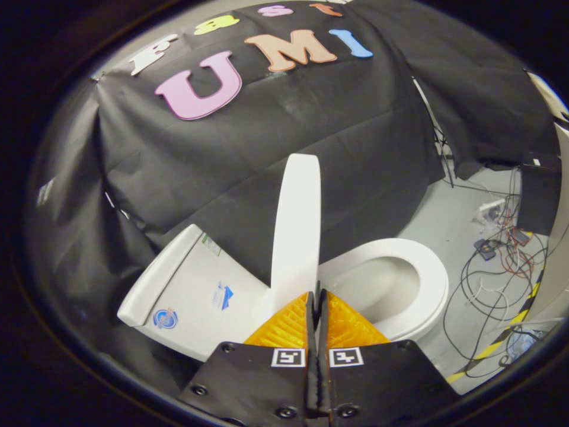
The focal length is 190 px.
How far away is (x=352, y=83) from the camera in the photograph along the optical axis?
60.1cm

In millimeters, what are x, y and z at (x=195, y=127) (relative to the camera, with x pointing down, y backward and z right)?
(-344, -577, -329)

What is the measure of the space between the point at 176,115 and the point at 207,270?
619 mm

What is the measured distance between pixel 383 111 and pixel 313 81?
1.116 feet

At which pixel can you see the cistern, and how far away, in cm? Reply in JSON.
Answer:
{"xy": [191, 296], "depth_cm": 29.9}

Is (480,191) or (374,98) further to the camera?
(480,191)

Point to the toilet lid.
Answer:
(296, 228)

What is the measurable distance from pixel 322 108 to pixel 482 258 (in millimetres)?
929

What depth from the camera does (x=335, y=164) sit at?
69.7cm

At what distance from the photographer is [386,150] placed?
720 millimetres

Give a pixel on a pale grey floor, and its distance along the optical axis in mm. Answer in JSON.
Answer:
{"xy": [451, 213], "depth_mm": 789}

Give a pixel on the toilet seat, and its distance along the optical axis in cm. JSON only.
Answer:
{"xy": [425, 279], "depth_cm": 26.8}

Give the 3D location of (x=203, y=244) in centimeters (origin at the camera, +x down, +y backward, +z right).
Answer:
(8.0, -43.4, -19.8)

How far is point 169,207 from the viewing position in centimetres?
63.0

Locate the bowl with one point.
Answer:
(372, 287)

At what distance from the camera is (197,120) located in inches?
22.36

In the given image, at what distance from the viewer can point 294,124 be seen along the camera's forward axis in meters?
0.628

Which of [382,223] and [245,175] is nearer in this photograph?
[245,175]

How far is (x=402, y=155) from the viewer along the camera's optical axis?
747 millimetres

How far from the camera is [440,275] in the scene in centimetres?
24.8

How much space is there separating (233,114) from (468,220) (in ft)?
3.958

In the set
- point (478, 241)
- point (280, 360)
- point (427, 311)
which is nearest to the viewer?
point (280, 360)
